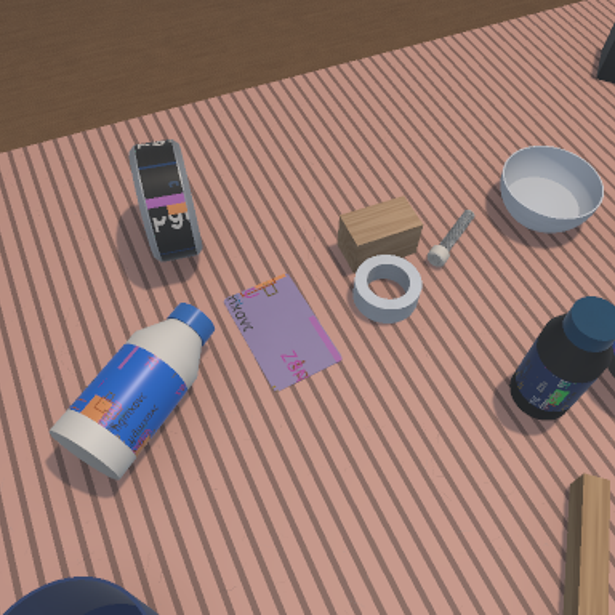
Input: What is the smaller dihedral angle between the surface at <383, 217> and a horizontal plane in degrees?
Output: 0
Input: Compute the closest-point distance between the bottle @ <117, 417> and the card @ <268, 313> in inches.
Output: 1
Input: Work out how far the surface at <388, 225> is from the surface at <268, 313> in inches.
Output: 4
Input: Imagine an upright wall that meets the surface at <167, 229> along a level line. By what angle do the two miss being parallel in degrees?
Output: 20
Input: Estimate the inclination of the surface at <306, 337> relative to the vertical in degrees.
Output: 90
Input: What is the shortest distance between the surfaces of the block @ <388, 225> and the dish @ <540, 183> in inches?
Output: 3
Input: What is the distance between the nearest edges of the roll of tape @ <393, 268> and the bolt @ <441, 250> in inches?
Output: 1
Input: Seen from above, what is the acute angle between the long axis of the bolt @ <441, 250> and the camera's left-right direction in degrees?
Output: 55
